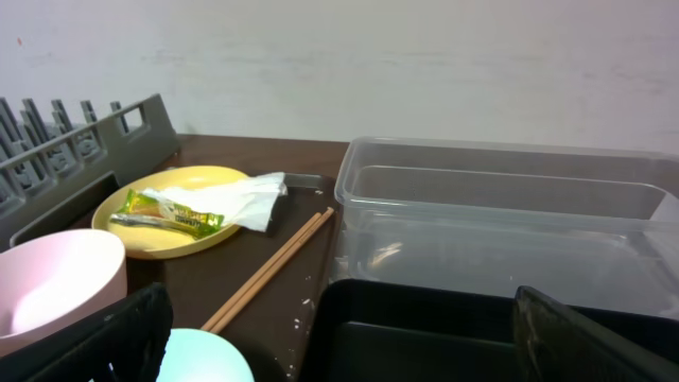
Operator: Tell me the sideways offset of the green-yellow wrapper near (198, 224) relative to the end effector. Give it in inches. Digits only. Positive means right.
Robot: -6.1
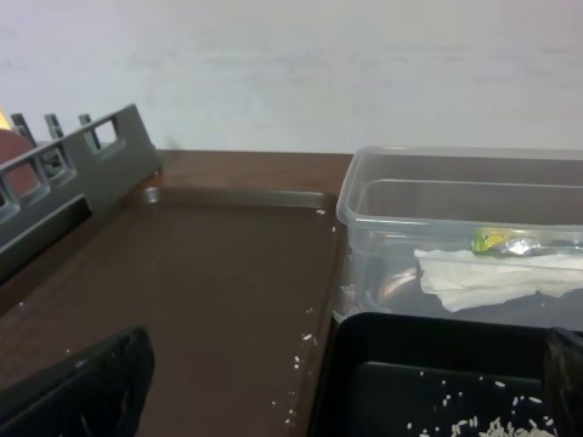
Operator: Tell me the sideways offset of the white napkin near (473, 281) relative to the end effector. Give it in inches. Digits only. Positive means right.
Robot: 4.2
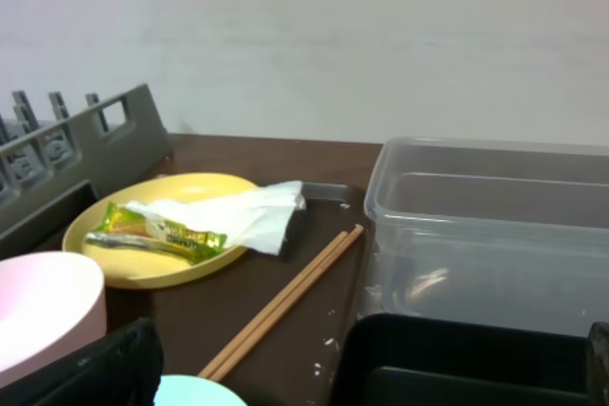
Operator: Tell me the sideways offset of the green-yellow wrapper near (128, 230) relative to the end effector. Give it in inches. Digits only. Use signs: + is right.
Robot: -8.7
